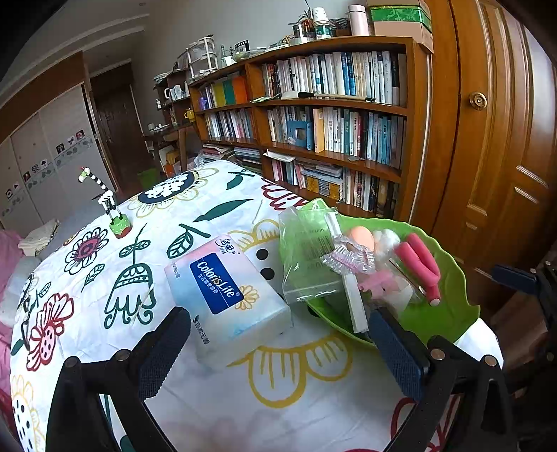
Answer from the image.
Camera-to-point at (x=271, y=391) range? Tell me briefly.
Roughly 15.1 cm.
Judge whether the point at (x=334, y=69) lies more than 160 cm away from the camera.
No.
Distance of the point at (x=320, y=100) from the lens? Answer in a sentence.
The camera is 76.9 cm from the point at (x=320, y=100).
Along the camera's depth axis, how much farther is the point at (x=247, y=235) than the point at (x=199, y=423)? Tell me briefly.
Estimated 19.7 cm.
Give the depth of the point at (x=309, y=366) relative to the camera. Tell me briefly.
About 16.8 cm.
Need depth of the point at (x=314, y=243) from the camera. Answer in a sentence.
I'd estimate 21.2 cm.
